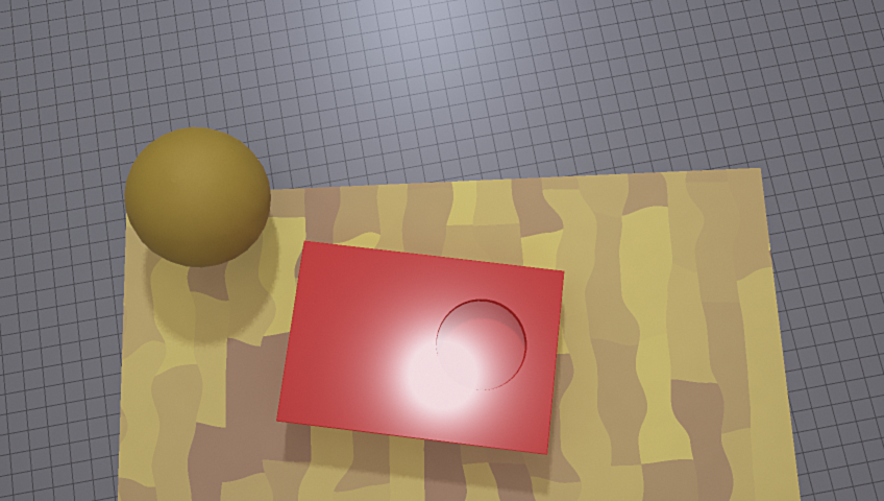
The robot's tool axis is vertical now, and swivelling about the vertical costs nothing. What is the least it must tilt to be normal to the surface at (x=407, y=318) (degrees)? about 0 degrees
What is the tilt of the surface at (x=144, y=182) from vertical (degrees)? about 64 degrees
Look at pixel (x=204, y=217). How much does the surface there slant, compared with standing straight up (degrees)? about 53 degrees
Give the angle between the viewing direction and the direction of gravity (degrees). about 10 degrees
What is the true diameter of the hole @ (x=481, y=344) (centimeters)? about 4.3 cm
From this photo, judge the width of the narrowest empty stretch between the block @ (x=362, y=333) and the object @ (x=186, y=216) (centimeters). about 2.0 cm
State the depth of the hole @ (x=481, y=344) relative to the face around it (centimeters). about 1.1 cm
